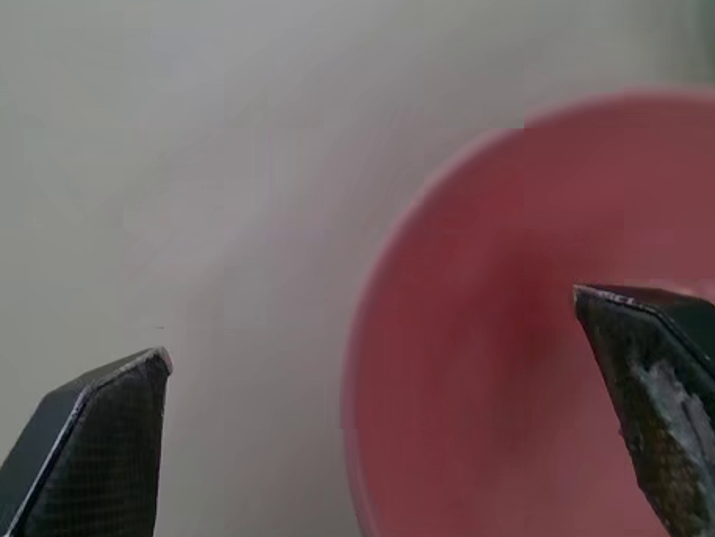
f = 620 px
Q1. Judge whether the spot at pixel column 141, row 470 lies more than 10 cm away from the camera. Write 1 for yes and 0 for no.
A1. 0

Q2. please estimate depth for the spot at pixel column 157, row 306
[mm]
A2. around 161 mm

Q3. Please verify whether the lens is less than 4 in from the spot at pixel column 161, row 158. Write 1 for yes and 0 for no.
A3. 0

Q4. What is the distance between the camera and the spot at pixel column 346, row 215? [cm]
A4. around 17.1 cm

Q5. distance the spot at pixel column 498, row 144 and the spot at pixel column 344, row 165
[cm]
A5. around 6.9 cm

